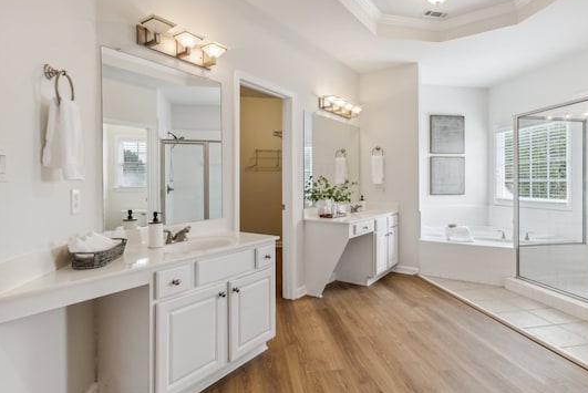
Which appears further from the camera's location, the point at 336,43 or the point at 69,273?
the point at 336,43

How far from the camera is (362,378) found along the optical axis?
79.7 inches

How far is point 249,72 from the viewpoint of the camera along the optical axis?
111 inches

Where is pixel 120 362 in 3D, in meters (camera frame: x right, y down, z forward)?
(-0.90, 0.86, 1.79)

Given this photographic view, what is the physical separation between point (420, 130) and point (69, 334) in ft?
13.4

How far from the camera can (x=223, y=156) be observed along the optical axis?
258 cm

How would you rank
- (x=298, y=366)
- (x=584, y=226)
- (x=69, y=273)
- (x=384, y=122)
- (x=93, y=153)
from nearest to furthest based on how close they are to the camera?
1. (x=69, y=273)
2. (x=93, y=153)
3. (x=298, y=366)
4. (x=584, y=226)
5. (x=384, y=122)

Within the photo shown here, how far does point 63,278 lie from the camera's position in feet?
4.66

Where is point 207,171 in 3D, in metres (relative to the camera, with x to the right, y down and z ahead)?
(-0.64, -0.20, 2.50)

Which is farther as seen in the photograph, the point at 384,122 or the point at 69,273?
the point at 384,122

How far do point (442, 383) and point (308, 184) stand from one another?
223 centimetres

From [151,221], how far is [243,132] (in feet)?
11.7

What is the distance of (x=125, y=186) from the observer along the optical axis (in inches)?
79.5

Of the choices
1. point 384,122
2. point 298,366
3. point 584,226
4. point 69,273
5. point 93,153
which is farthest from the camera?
point 384,122

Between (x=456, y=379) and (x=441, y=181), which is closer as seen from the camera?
(x=456, y=379)

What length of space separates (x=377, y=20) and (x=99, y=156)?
9.81ft

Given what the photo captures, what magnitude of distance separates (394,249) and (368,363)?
2245 millimetres

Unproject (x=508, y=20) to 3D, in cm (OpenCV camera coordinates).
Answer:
(217, -178, 310)

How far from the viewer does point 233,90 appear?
8.72 feet

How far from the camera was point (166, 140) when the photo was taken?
2.25 m

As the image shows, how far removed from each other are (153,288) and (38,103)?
0.95m

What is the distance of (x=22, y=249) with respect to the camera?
1367 millimetres

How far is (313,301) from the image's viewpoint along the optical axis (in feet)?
11.0
